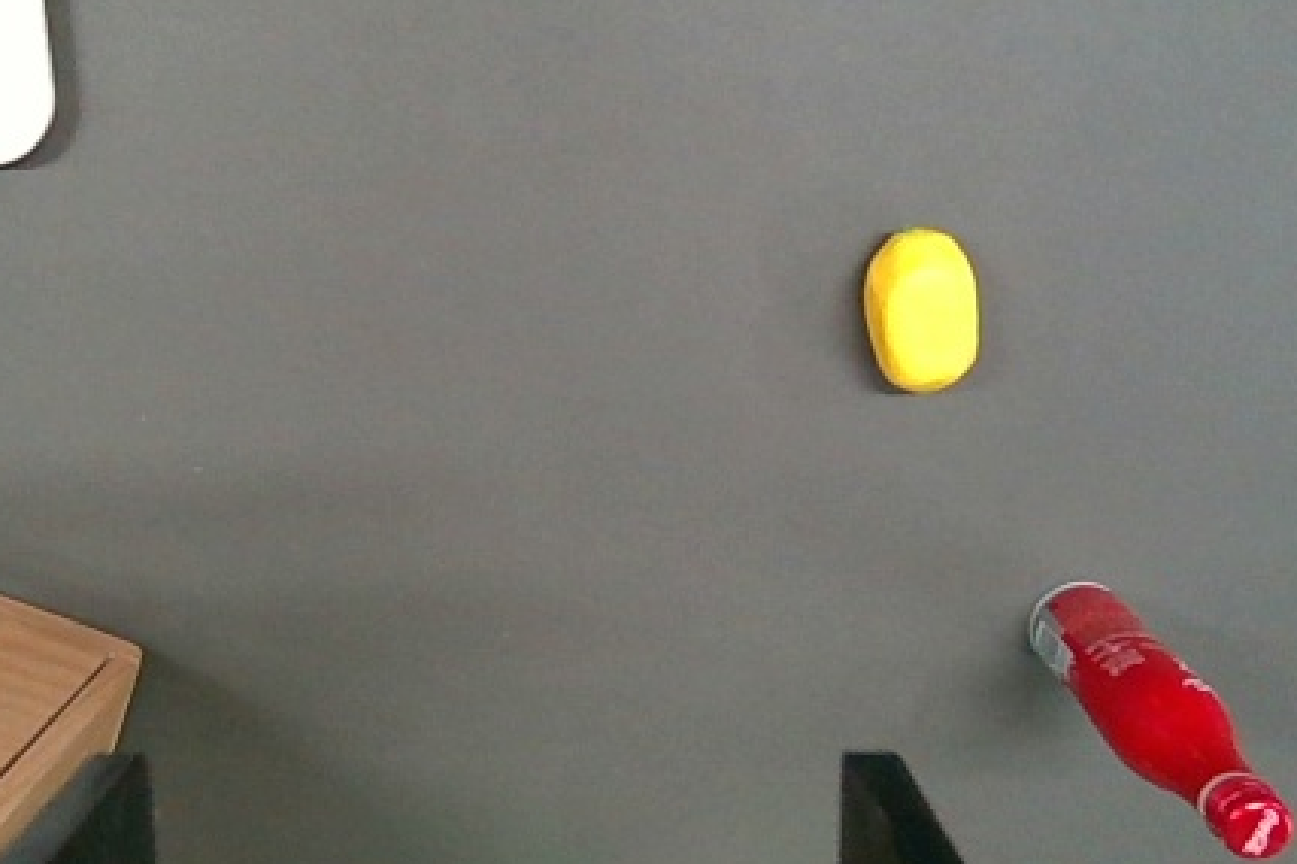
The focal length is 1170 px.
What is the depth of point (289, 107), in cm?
57.7
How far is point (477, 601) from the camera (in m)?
0.638
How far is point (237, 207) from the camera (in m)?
0.588
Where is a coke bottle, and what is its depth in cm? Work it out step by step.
Position in the image: (1156, 720)
Endpoints: (1123, 763), (1204, 681)
Span in pixels = sqrt((1204 - 1123)^2 + (763 - 681)^2) = 115 px
Actual span: about 5.1 cm
Depth = focal length * actual span / span in pixels = 1170 * 5.1 / 115 = 51.9 cm
